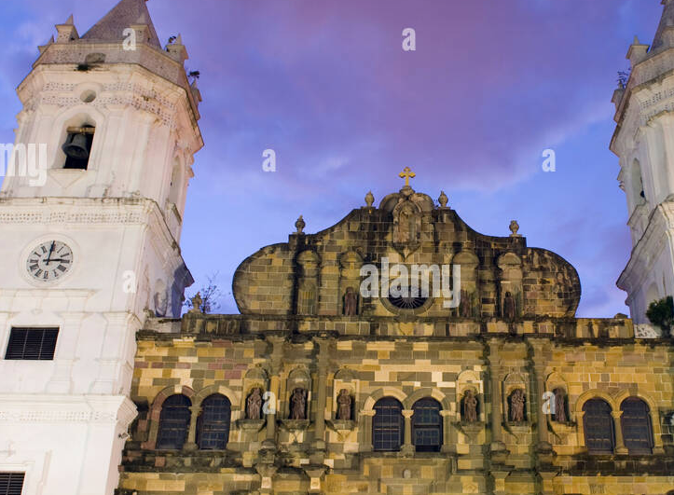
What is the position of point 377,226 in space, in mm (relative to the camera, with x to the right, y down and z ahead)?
(1316, -671, 26367)

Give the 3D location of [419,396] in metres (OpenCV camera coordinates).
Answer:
(2.35, 4.28, 22.87)

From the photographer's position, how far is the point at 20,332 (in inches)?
943

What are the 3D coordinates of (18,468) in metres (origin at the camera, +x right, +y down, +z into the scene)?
(-8.29, 5.80, 21.53)

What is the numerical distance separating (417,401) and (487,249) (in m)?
5.72

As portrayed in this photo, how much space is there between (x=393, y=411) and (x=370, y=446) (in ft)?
4.14

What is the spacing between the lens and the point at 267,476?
21.5 metres

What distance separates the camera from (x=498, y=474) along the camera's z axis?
68.6 feet

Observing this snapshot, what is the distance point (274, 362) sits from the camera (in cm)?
2337

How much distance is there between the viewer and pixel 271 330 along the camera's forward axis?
23957 mm

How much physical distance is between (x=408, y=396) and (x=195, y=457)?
6.15 m

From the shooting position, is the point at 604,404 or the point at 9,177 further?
the point at 9,177

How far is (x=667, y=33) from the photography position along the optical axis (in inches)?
1148

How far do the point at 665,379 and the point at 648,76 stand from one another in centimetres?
1162

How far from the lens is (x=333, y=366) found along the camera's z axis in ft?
76.7

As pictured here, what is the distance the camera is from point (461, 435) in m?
22.1

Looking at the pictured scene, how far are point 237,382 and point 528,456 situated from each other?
28.0ft

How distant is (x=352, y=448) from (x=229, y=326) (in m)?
5.28

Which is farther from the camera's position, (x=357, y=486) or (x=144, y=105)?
(x=144, y=105)

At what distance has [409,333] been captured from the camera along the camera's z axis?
938 inches

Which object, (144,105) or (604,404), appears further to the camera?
(144,105)
